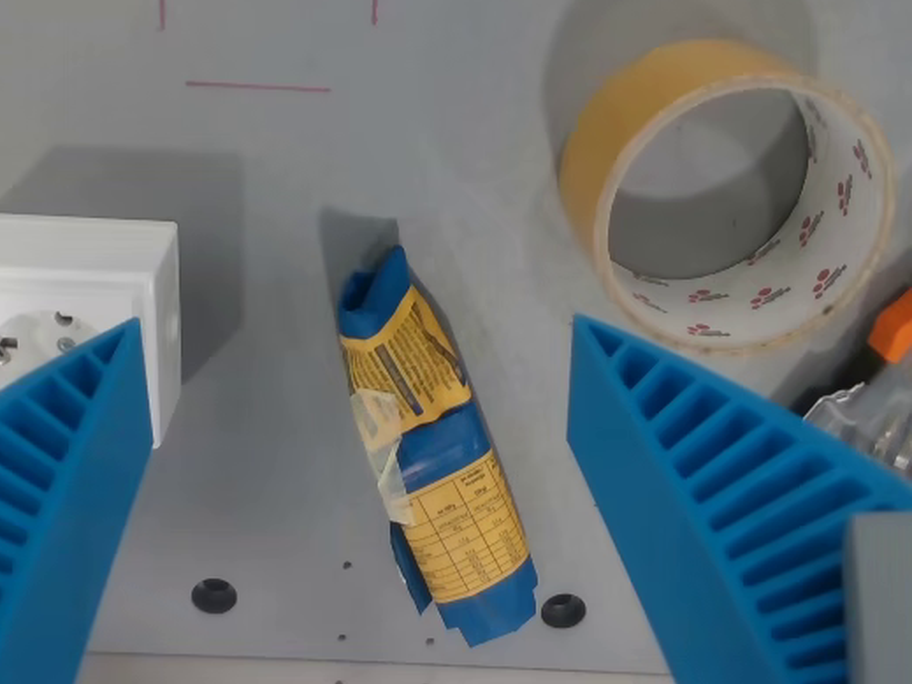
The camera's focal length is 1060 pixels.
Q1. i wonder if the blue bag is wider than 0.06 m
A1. No

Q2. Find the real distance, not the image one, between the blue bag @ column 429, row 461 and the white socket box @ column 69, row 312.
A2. Approximately 0.132 m

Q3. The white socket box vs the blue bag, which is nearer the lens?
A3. The white socket box

